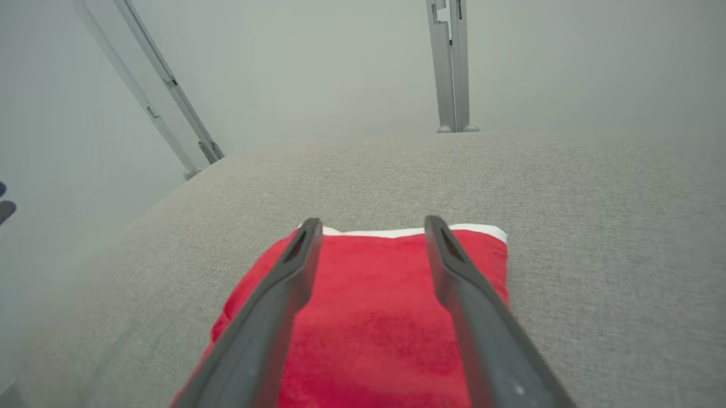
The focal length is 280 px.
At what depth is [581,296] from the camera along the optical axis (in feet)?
0.559

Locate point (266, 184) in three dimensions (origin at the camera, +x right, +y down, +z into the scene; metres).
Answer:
(-0.139, -0.025, 0.403)

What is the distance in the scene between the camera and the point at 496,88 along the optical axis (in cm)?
60.6

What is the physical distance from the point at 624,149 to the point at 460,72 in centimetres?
42.3

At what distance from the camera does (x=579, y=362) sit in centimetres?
14.6

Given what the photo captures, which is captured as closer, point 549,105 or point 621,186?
point 621,186

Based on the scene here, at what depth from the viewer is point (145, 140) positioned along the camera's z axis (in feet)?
2.731

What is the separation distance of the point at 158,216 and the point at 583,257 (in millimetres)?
538

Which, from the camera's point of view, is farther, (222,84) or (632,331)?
(222,84)

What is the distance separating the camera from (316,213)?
0.311m

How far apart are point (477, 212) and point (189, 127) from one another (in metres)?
1.257

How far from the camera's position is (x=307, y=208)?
12.73 inches

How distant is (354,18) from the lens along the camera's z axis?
0.642 metres

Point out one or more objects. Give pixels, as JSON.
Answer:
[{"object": "red garment", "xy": [368, 317]}]

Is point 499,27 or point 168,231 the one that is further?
point 499,27

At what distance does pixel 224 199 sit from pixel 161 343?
0.693ft

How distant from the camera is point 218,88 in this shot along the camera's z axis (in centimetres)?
98.8

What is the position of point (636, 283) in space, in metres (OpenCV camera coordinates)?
(0.168, 0.050, 0.166)
